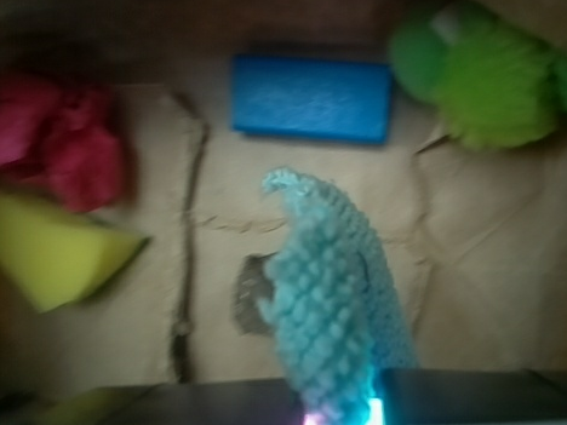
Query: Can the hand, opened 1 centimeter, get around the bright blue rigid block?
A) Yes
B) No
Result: B
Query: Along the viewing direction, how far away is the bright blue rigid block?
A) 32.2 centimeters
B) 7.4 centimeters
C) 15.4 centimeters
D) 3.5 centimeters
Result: C
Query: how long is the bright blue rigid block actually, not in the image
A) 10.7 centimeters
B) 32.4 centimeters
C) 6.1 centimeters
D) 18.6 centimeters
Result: C
